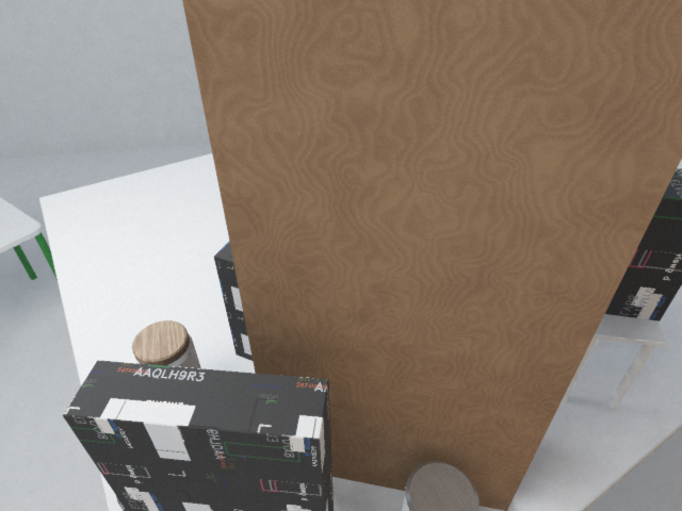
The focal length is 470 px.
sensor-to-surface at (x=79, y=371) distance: 74 centimeters
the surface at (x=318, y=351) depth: 45 centimeters
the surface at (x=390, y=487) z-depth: 59 centimeters
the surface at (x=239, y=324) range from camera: 70 centimeters
